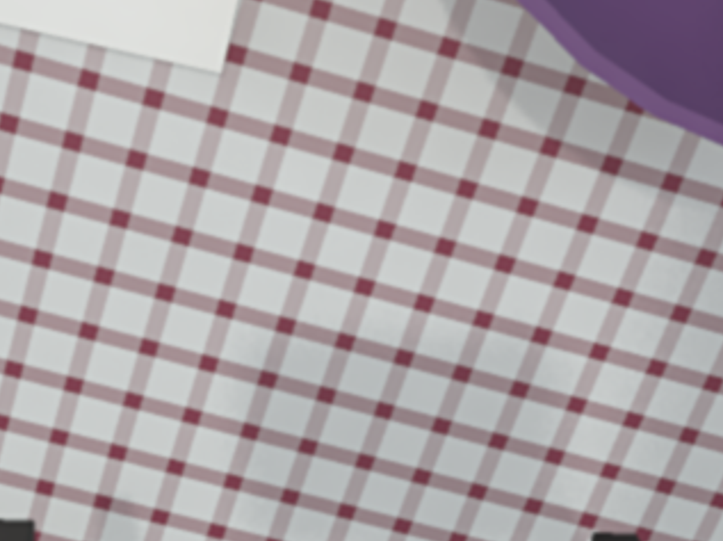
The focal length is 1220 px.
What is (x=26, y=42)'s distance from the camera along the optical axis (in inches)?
8.74

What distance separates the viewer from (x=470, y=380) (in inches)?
10.07

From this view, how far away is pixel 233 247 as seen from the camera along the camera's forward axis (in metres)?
0.241

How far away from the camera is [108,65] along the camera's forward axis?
8.85 inches

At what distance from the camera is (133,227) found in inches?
9.34

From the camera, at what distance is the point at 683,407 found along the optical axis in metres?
0.262
